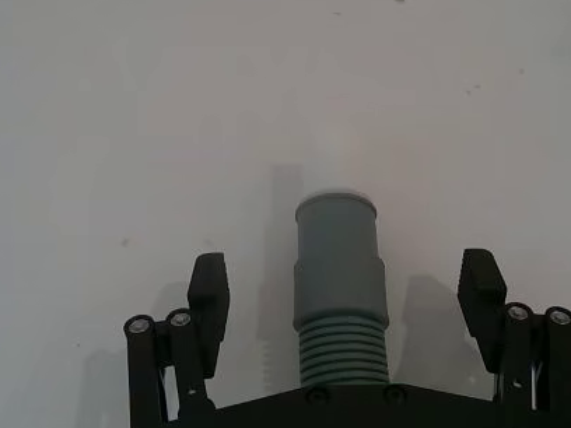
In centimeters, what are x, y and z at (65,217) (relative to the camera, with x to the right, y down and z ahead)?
(-7.8, 0.1, 20.2)

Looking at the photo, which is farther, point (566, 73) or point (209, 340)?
point (566, 73)

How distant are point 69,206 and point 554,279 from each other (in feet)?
0.549

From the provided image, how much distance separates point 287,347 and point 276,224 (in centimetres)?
4.3

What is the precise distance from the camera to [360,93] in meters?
0.214

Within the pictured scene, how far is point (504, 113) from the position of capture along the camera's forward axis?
0.204 meters

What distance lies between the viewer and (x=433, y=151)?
196 mm

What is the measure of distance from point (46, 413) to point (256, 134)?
11.5cm

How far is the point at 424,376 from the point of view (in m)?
0.155

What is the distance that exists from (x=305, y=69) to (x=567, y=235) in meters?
0.118

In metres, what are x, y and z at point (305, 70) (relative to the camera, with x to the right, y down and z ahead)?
(0.009, -0.059, 0.224)

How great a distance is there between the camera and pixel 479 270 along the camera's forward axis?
14.7 centimetres

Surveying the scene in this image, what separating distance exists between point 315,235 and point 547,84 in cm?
12.7

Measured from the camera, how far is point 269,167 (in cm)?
20.2

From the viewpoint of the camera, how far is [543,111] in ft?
0.672

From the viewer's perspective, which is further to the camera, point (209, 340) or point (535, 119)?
point (535, 119)

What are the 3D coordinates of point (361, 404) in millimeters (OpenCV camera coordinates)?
(14, 35, 101)

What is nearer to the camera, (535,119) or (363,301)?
(363,301)

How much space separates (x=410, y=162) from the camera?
194 mm

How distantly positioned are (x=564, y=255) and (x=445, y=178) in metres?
0.046

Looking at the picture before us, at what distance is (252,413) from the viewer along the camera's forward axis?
103 mm
